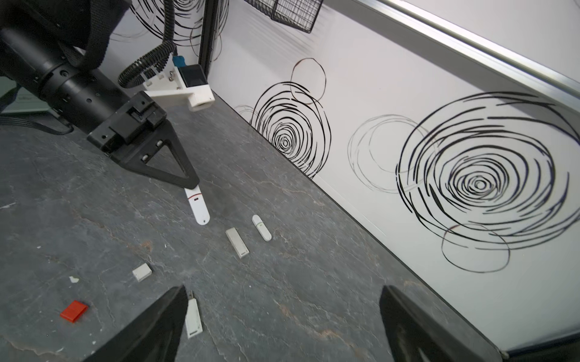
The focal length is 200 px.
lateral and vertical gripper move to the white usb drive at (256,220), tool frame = left: 6.0 cm, down: 17.4 cm
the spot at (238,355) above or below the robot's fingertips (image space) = below
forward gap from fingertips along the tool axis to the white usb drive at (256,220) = 28.4 cm
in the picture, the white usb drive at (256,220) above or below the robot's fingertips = above
